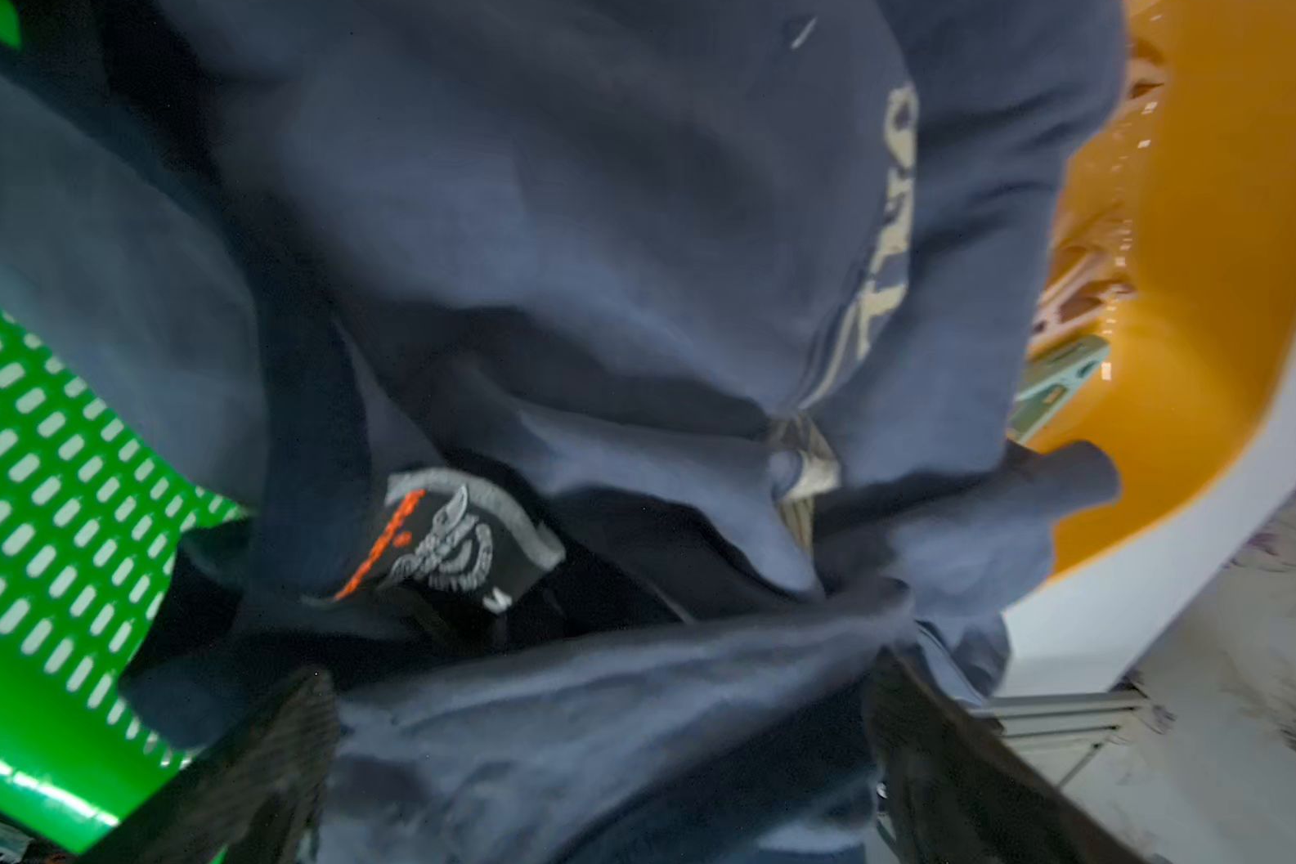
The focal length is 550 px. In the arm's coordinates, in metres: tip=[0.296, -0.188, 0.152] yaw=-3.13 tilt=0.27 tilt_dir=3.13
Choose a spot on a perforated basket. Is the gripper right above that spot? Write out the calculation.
Perforated basket: pixel (6, 512)
Going straight down, the gripper lands at: (560, 527)
Error right in the picture ≈ -0.124 m
Error up in the picture ≈ 0.004 m
Picture right, in the arm's axes = (cos(yaw), sin(yaw)) = (cos(-3.13), sin(-3.13)) = (-1.000, -0.012)
Picture up, in the arm's axes = (-sin(yaw), cos(yaw)) = (0.012, -1.000)
Move = error right * picture right + error up * picture up = -0.124 * (-1.000, -0.012) + 0.004 * (0.012, -1.000) = (0.124, -0.003) m
Target = tip + move = (0.296, -0.188) + (0.124, -0.003) = (0.420, -0.191) m
Distance to move = sqrt(0.124^2 + (-0.003)^2) = 0.124 m
Lined up (within 0.02 m)? 0.124 >= 0.02, so no
